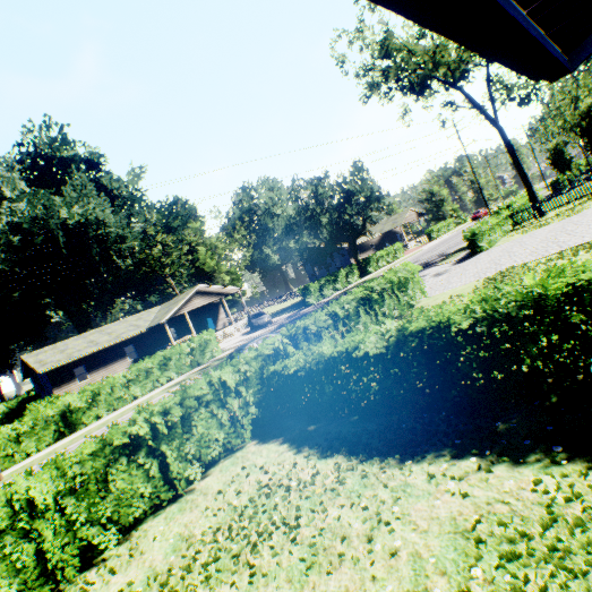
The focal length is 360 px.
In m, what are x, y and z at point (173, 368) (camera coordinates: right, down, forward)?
(-8.82, 5.20, 26.17)

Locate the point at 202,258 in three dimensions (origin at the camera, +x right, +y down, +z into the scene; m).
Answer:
(-17.22, -6.87, 65.80)

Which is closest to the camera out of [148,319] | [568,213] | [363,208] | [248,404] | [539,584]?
[539,584]

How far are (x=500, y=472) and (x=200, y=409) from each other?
6454 millimetres

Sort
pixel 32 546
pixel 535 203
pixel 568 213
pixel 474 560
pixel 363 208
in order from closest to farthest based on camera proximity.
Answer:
pixel 474 560
pixel 32 546
pixel 568 213
pixel 535 203
pixel 363 208

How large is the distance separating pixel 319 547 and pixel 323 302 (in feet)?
99.7

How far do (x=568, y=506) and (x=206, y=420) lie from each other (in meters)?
7.31

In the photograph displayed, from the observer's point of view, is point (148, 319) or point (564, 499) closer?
point (564, 499)

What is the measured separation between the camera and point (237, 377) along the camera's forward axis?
9.72 meters

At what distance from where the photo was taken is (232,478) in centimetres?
809

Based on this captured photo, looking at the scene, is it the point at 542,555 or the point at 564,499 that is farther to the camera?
the point at 564,499

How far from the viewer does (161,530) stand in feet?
23.7

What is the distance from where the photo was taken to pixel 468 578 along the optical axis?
3.59m

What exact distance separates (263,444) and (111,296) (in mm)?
64116

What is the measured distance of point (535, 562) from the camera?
3398 mm

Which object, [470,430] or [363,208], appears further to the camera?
[363,208]

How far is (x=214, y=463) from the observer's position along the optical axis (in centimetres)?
924

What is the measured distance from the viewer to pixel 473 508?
438 cm

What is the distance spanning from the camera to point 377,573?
4196mm

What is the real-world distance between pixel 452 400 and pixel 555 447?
239cm

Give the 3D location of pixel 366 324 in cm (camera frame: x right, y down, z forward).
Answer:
(263, 105, 1369)

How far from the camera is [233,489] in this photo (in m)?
7.46

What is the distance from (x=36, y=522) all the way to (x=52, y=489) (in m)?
0.51
